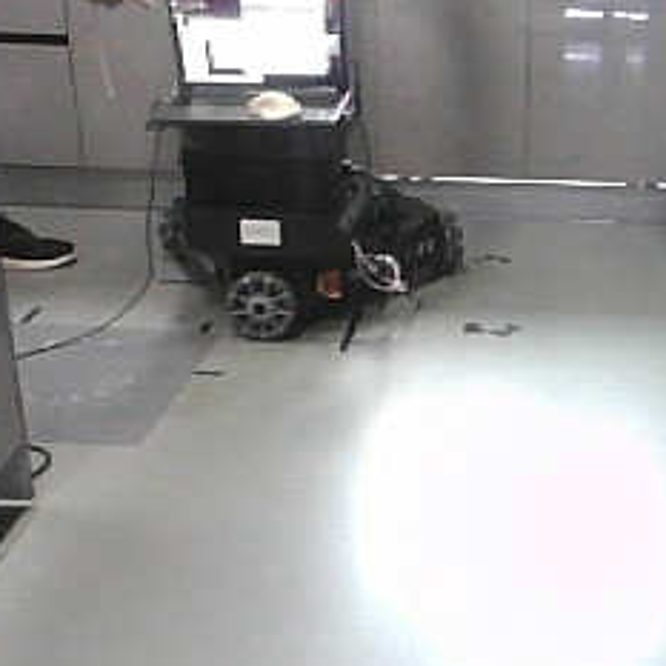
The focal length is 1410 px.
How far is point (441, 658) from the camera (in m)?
1.87
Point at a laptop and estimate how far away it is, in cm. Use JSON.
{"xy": [250, 30], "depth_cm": 289.0}
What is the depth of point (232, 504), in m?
2.27
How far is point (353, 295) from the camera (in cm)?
313.9
